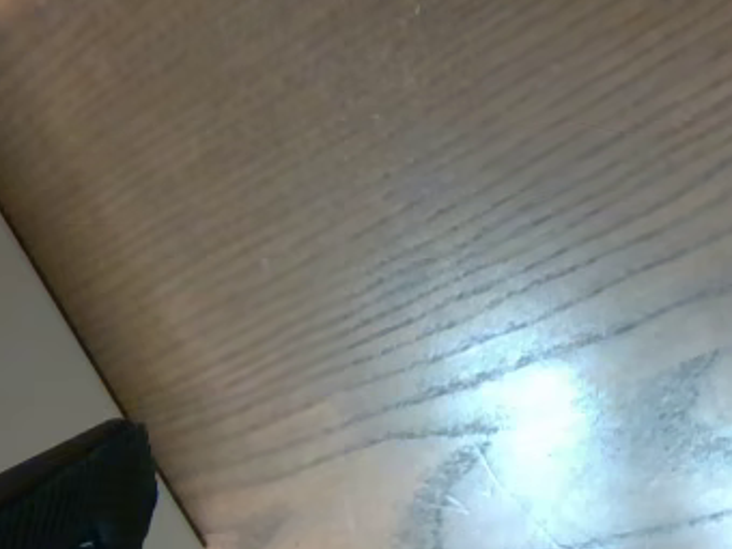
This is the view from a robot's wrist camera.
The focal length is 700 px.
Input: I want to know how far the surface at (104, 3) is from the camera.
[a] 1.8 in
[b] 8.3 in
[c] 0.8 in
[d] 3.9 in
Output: [b] 8.3 in
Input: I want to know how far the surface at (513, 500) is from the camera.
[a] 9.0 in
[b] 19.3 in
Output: [a] 9.0 in
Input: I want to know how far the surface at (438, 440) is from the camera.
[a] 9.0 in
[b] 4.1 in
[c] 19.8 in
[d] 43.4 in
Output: [a] 9.0 in
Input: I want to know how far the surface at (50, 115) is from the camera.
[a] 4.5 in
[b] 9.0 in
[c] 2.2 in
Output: [b] 9.0 in
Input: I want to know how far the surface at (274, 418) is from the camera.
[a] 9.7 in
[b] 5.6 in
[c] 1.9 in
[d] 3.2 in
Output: [a] 9.7 in
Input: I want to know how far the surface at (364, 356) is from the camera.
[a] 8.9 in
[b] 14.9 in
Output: [a] 8.9 in
